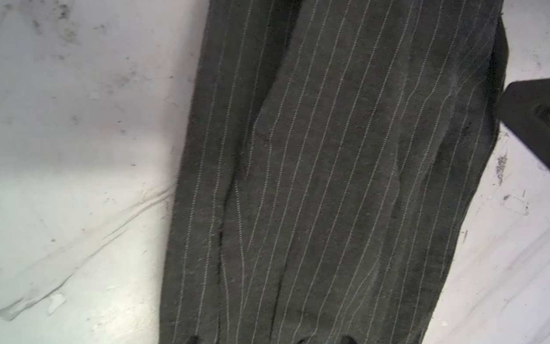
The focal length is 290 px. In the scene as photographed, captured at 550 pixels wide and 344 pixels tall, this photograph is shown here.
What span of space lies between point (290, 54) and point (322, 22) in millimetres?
21

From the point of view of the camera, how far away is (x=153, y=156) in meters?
0.155

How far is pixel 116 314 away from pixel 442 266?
22.5 cm

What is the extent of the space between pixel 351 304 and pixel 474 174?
12.7 cm

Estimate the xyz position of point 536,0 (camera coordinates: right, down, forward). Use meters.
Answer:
(0.232, -0.142, 0.269)

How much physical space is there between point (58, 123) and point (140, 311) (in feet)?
0.330

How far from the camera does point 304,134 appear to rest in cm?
16.0

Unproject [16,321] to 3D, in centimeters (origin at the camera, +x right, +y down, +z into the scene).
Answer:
(-12.5, 6.8, 13.8)

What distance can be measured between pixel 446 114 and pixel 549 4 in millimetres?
198

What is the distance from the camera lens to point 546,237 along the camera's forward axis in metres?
0.339

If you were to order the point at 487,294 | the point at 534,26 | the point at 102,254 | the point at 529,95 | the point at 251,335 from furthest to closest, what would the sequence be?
1. the point at 487,294
2. the point at 534,26
3. the point at 251,335
4. the point at 102,254
5. the point at 529,95

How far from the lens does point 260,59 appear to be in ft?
0.524

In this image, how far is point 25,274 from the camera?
138 mm

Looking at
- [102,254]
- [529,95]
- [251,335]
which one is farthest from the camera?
[251,335]

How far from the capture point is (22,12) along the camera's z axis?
5.00 inches

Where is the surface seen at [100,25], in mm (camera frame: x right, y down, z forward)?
(-81, -63, 139)

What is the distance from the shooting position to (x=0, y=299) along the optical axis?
0.441ft

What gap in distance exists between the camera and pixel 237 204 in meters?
0.158

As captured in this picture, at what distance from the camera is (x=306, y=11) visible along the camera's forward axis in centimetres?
14.9

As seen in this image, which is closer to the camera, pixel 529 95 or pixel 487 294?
pixel 529 95

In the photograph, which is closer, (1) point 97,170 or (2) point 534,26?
(1) point 97,170

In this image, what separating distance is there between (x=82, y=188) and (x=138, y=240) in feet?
0.120
